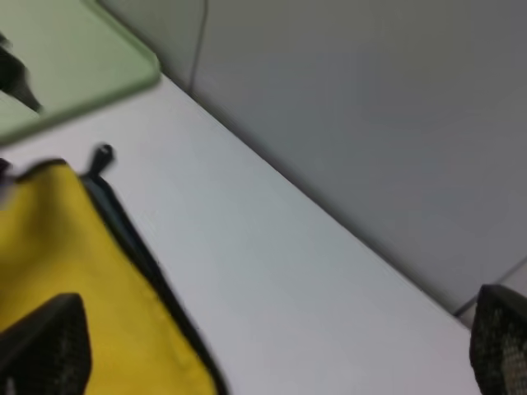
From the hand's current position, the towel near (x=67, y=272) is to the left.
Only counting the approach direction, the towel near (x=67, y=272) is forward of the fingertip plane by 22 centimeters.
